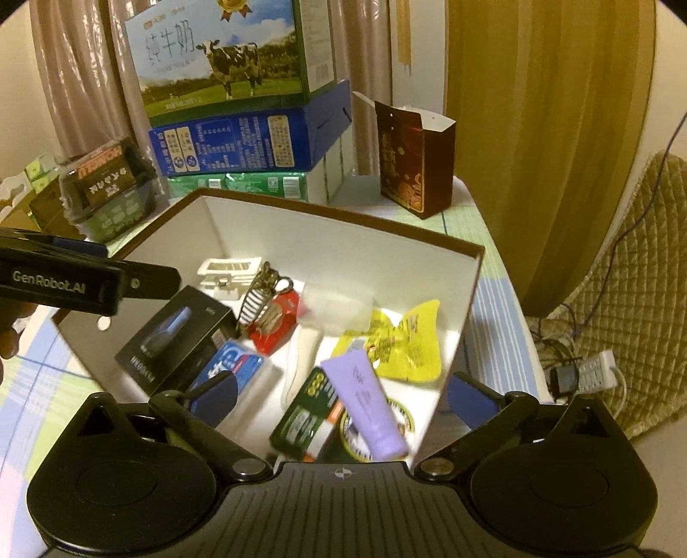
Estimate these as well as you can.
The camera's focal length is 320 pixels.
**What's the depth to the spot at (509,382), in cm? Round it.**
~30 cm

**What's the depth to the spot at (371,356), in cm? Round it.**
~33 cm

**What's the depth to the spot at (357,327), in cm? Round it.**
~36 cm

